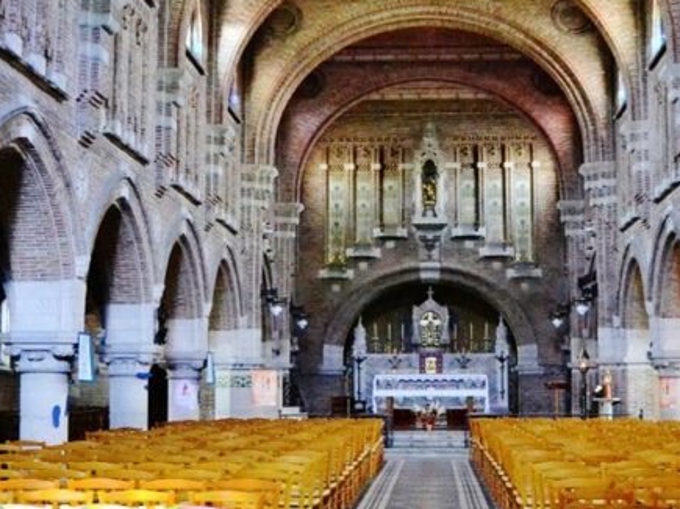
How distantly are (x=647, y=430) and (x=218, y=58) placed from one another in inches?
631

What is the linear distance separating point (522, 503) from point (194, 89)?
18.0m

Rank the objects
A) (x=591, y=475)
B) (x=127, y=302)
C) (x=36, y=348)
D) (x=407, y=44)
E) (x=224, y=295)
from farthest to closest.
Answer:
1. (x=407, y=44)
2. (x=224, y=295)
3. (x=127, y=302)
4. (x=36, y=348)
5. (x=591, y=475)

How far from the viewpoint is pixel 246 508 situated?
6916 millimetres

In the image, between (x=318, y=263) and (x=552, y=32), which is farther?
(x=318, y=263)

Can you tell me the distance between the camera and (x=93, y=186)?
18.2 metres

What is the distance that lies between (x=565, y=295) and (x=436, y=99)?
343 inches

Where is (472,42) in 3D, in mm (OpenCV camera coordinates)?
(4525, -7166, 36412)

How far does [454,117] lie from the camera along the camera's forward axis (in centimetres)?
4044

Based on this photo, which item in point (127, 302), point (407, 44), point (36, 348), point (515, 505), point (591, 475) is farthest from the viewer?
point (407, 44)

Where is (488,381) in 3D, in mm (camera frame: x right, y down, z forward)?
(5460, 4680, 38732)

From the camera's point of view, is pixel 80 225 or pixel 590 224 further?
pixel 590 224

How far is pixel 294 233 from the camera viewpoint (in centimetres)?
3807

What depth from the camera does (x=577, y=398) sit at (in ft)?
115

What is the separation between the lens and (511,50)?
3656 cm

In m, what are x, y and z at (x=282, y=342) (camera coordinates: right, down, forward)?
(-1.92, 2.97, 35.66)

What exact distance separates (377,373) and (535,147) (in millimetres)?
10542

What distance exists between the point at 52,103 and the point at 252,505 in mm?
11088

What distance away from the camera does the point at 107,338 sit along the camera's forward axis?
21.2 m

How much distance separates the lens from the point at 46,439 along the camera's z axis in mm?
16511

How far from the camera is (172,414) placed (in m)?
25.9

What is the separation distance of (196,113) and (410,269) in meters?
15.0

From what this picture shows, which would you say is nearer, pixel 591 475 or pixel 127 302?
pixel 591 475
